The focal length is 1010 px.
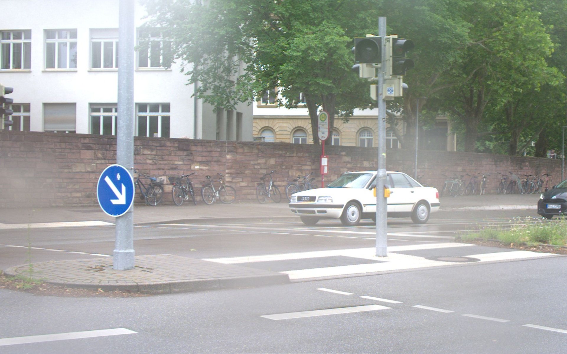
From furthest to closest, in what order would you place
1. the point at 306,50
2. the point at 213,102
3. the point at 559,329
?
the point at 213,102
the point at 306,50
the point at 559,329

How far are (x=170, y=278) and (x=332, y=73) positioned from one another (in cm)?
2556

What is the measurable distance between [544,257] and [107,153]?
746 inches

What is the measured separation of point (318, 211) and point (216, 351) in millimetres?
17566

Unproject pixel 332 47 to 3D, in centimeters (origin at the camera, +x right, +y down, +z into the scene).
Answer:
(178, -436, 3516)

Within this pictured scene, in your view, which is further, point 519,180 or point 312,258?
point 519,180

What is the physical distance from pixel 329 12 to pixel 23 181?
13.2 m

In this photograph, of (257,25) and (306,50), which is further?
(257,25)

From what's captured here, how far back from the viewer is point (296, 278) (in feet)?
38.8

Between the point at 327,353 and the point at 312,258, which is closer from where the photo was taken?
the point at 327,353

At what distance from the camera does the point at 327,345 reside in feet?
26.7

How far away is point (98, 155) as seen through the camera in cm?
3141

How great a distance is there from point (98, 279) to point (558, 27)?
35387 mm

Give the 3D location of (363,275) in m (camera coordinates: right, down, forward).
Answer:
(1.03, 1.26, 12.58)

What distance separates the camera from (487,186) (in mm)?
53041

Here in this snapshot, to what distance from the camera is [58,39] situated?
48342mm

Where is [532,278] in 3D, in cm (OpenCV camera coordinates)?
(316, 132, 1276)

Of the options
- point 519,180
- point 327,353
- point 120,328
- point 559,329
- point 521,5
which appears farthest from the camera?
point 519,180

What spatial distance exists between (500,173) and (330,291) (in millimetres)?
44924

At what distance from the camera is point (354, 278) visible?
1230 centimetres

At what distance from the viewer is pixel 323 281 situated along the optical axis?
11.9m

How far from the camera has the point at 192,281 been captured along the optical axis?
35.6 ft

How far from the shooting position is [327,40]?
35.3m
